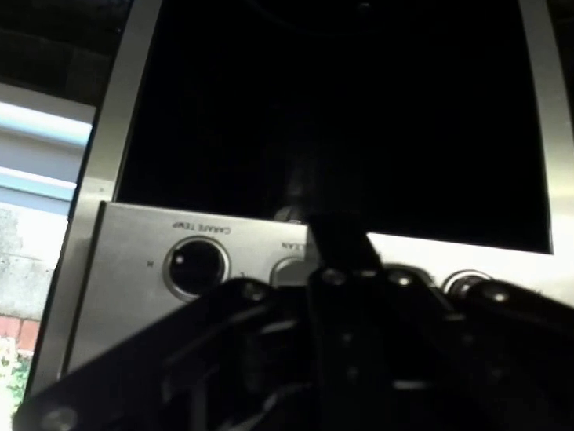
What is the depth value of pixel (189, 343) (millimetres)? 103 mm.
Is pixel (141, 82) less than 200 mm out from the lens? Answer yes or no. No.
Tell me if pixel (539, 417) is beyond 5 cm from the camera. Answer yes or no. Yes.
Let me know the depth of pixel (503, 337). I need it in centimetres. 11.8 cm.
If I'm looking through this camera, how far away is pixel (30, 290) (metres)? 0.523 m.
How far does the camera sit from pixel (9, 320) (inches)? 20.1 in.
